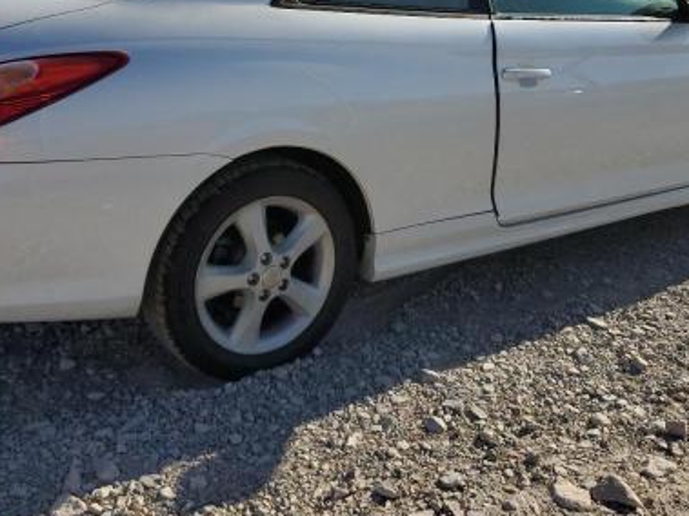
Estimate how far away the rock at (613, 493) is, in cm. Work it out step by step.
Opposite edges: (595, 483), (643, 506)
Actual size ≈ 13.7 cm
Apparent size = sqrt((643 - 595)^2 + (506 - 483)^2) = 53 px
Focal length ≈ 940 px
Distance from the camera = focal length * actual size / apparent size = 940 * 13.7 / 53 = 243.0 cm
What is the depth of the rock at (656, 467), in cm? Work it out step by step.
Opposite edges: (642, 467), (677, 467)
Actual size ≈ 9.5 cm
Apparent size = 677 - 642 = 35 px
Distance from the camera = focal length * actual size / apparent size = 940 * 9.5 / 35 = 255.1 cm
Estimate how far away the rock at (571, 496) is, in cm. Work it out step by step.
Opposite edges: (551, 487), (591, 506)
Actual size ≈ 11.5 cm
Apparent size = sqrt((591 - 551)^2 + (506 - 487)^2) = 44 px
Distance from the camera = focal length * actual size / apparent size = 940 * 11.5 / 44 = 245.7 cm
